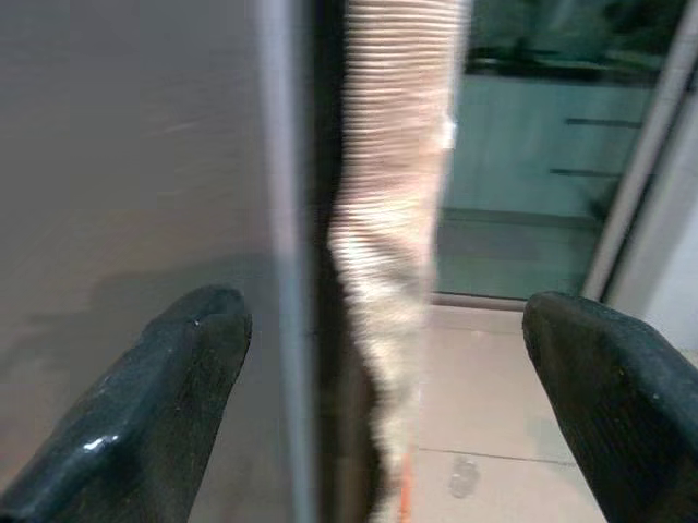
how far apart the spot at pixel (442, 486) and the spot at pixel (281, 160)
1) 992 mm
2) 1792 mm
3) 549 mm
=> 1
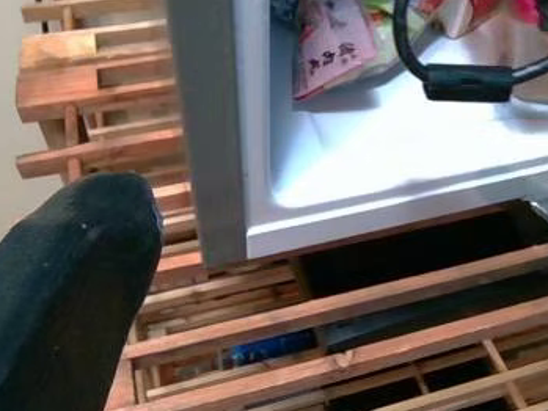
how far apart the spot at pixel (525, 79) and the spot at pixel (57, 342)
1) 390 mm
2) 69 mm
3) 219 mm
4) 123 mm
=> 3
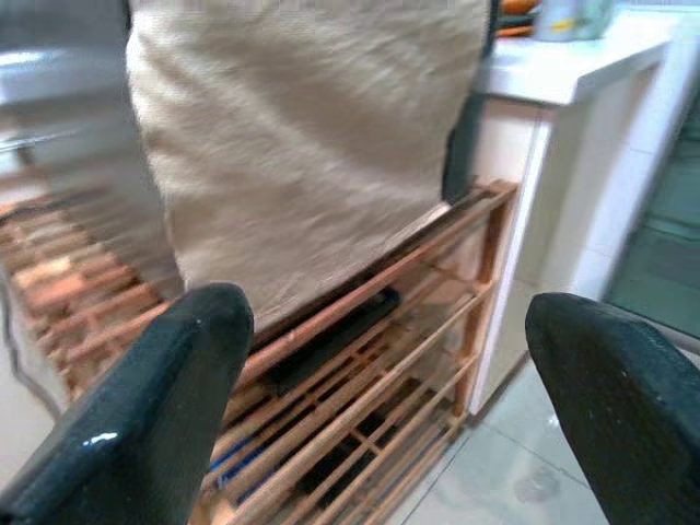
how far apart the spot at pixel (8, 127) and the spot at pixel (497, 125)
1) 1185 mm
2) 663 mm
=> 2
